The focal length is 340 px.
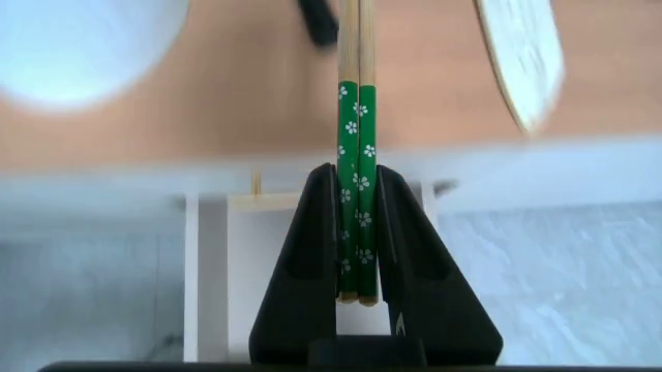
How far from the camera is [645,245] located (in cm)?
92.4

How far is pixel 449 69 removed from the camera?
0.236 m

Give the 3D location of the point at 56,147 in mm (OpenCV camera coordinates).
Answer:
(-179, -24, 219)

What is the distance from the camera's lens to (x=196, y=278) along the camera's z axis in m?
0.414

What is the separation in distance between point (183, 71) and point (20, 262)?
1061 millimetres

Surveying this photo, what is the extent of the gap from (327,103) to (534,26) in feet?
0.519

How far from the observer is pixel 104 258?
3.017 feet

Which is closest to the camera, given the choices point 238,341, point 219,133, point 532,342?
point 219,133

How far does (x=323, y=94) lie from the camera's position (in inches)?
9.00

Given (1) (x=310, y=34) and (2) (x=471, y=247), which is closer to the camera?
(1) (x=310, y=34)

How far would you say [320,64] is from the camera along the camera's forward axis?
23.5 centimetres

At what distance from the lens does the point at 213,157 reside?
0.216 metres

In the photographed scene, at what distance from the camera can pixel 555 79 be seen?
0.232m

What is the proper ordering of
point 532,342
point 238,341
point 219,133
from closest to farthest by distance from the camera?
point 219,133 < point 238,341 < point 532,342

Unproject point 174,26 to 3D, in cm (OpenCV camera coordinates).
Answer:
(-10.7, -10.9, 23.1)

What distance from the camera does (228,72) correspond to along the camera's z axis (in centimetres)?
23.2

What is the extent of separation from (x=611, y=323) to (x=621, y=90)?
3.181 ft

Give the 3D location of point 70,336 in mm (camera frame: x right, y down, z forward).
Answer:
(-710, 417, 915)

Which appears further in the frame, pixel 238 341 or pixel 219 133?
pixel 238 341

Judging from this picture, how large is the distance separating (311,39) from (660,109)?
24.7 cm

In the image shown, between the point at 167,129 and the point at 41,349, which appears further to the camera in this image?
the point at 41,349

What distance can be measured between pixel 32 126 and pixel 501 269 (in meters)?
0.982

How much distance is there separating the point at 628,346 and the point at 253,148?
1.172 m
